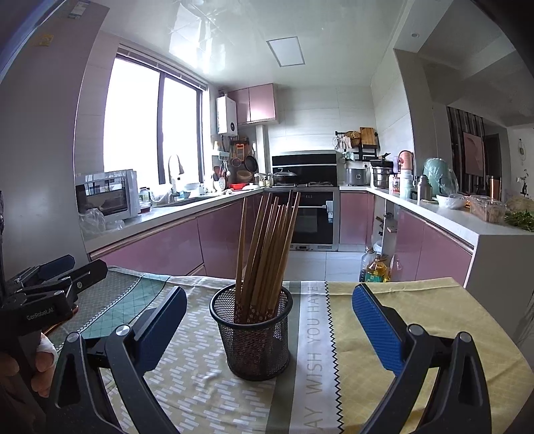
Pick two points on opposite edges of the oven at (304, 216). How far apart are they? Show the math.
Real size ≈ 78.2 cm
Endpoints: (304, 187), (304, 250)
Size in pixels = 250 - 187 = 63 px
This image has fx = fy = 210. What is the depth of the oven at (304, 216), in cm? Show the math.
Depth = focal length · real size / size in pixels = 210 · 78.2 / 63 = 260.7 cm
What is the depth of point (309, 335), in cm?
26.9
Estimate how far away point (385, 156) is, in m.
1.75
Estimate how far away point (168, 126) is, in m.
1.72
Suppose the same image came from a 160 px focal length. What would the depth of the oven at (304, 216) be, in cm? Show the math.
Depth = focal length · real size / size in pixels = 160 · 78.2 / 63 = 198.6 cm
